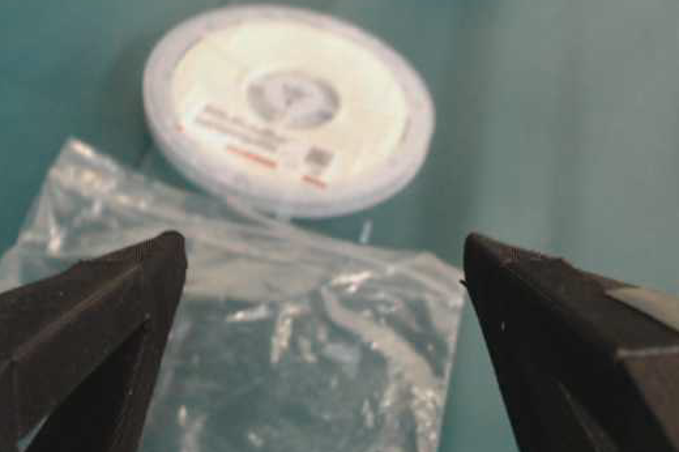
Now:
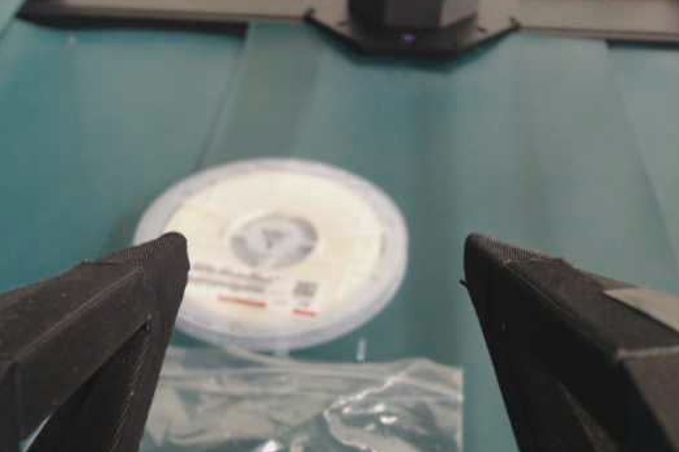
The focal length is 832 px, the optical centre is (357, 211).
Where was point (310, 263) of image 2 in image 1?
[327, 130]
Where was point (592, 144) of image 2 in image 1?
[637, 68]
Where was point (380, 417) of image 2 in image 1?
[377, 305]
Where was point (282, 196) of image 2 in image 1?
[309, 53]
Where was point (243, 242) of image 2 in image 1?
[261, 93]
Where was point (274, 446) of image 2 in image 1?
[263, 312]
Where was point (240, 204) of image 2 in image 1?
[264, 52]
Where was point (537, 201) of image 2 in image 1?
[571, 116]
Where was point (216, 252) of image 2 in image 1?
[230, 98]
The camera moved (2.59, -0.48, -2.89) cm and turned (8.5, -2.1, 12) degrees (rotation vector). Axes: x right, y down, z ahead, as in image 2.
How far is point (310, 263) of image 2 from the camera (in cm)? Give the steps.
In image 1: (327, 130)
Lens distortion: small
Without the rotation = (327, 130) rotated by (-8.5, 2.1, -12) degrees = (354, 258)
Parallax in x = 354 - 310 = 44 px
Pixels from centre = 354 - 357 = -3 px
Depth = (focal length * move right - pixels from centre * move ahead) / parallax = (832 * 2.59 - (-3) * (-2.89)) / 44 = (2154.88 - 8.67) / 44 = 2146.21 / 44 = 48.8 cm
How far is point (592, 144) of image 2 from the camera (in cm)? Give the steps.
In image 1: (637, 68)
Lens distortion: small
Without the rotation = (637, 68) rotated by (-8.5, 2.1, -12) degrees = (642, 133)
Parallax in x = 642 - 592 = 50 px
Pixels from centre = 642 - 357 = 285 px
Depth = (focal length * move right - pixels from centre * move ahead) / parallax = (832 * 2.59 - 285 * (-2.89)) / 50 = (2154.88 - (-823.65)) / 50 = 2978.53 / 50 = 59.6 cm
